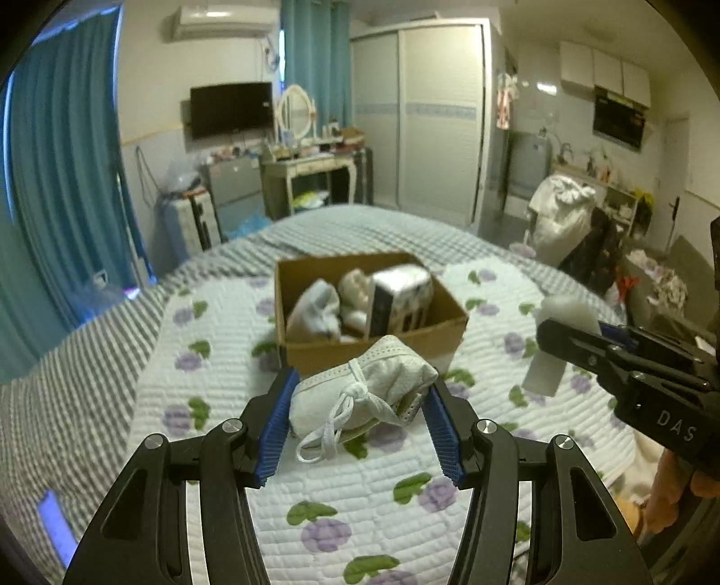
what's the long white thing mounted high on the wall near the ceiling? it's an air conditioner.
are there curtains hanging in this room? yes, there are blue-green curtains hanging in the room.
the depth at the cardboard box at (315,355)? 26.0 centimetres
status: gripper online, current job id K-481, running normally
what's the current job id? the current job id is K-481.
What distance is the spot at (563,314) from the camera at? 12.0 centimetres
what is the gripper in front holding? a white fabric item with laces tied in a bow
